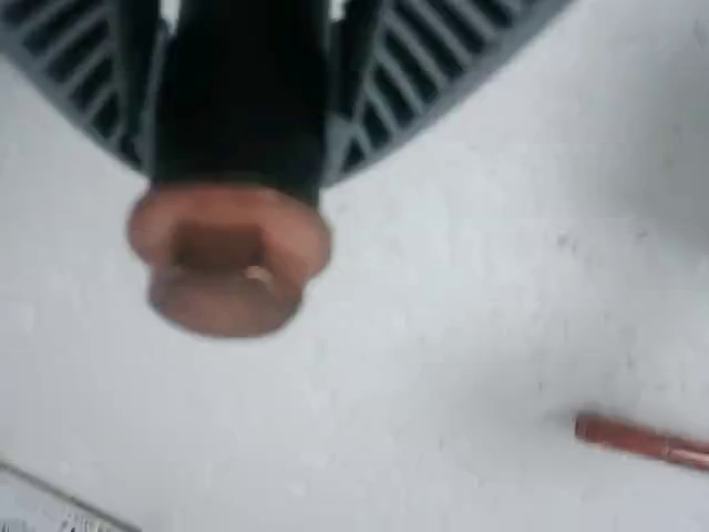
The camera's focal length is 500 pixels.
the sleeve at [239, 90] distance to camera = 4.0 in
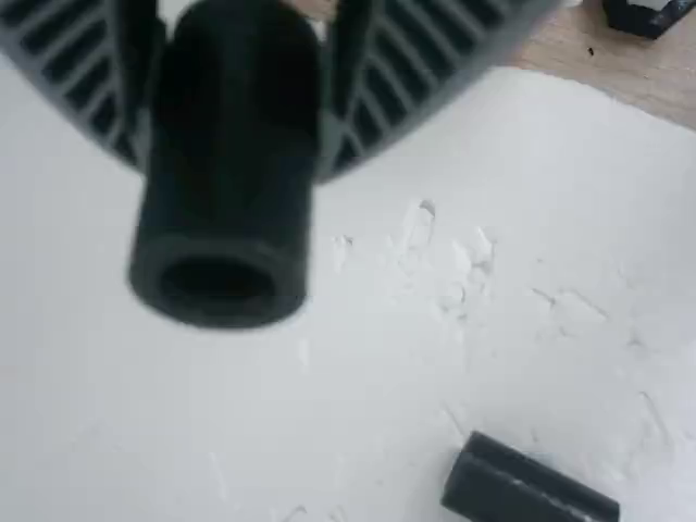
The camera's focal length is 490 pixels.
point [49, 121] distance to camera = 8.8 in
